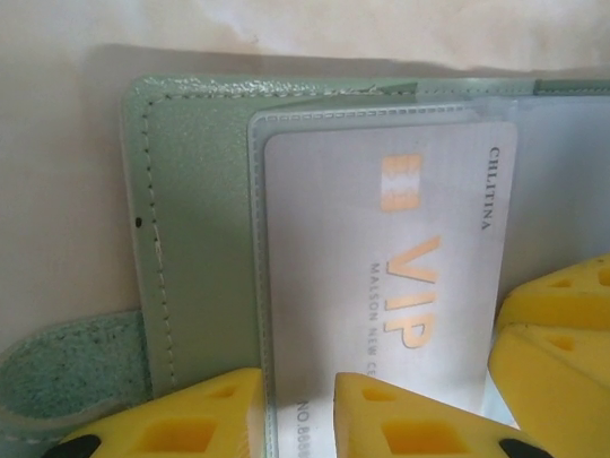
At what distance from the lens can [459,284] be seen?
0.105 meters

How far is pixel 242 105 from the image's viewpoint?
0.076 meters

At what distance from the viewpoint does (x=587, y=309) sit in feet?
0.364

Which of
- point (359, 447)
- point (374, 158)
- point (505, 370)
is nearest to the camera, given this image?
point (359, 447)

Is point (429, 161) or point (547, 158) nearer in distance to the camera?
point (429, 161)

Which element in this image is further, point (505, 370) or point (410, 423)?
point (505, 370)

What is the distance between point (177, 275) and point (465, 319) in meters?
0.071

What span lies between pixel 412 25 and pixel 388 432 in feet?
0.265

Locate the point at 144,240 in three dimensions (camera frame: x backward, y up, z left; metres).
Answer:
(-0.075, -0.002, 0.027)

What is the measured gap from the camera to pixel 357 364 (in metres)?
0.099

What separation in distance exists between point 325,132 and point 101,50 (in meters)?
0.040

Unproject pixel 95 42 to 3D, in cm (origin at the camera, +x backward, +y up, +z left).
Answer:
(-6.9, 2.9, 3.3)

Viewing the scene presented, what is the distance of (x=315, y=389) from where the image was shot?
0.097 m

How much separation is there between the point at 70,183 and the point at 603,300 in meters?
0.120

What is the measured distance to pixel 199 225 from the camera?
0.077 meters

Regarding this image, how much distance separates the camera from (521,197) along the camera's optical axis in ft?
0.371

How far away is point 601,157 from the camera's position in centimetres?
12.5

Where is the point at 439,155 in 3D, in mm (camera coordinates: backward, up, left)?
(-93, 15, -28)

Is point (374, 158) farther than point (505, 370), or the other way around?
point (505, 370)

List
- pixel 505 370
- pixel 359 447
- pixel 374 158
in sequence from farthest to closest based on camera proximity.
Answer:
pixel 505 370 > pixel 374 158 > pixel 359 447

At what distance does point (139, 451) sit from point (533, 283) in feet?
0.348

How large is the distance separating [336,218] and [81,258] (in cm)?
4.6

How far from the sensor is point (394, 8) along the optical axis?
0.303ft
